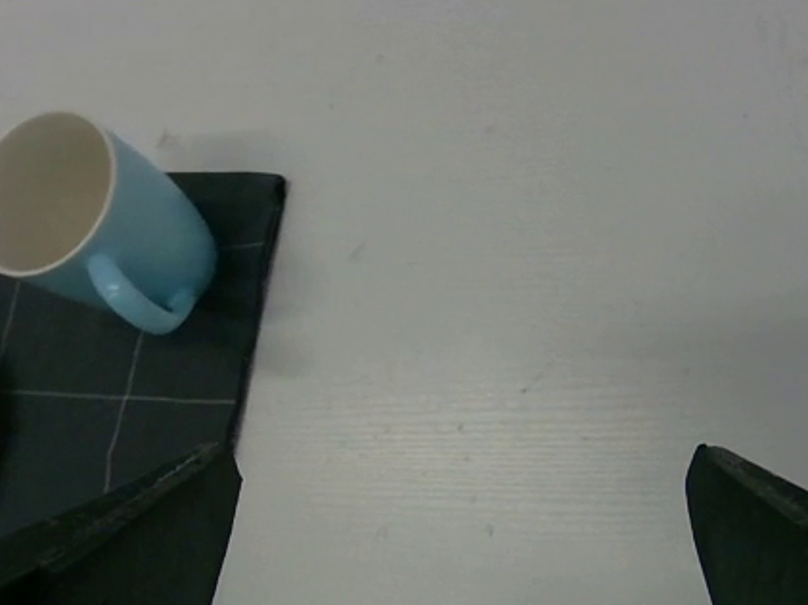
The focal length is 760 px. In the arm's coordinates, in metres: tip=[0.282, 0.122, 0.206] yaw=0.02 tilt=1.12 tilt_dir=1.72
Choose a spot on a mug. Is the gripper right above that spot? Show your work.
Mug: at (73, 215)
Spot straight below the gripper: (581, 509)
Gap right in the image ≈ -0.241 m
Gap up in the image ≈ 0.146 m
Image right, in the arm's axes = (cos(yaw), sin(yaw)) = (cos(0.02), sin(0.02)) = (1.000, 0.020)
Image up, in the arm's axes = (-sin(yaw), cos(yaw)) = (-0.020, 1.000)
Move = gap right · image right + gap up · image up = -0.241 · (1.000, 0.020) + 0.146 · (-0.020, 1.000) = (-0.244, 0.141) m
Target = tip + move = (0.282, 0.122) + (-0.244, 0.141) = (0.038, 0.263) m
Distance to move = √((-0.244)² + 0.141²) = 0.282 m
Lined up (within 0.02 m)? 0.282 ≥ 0.02, so no
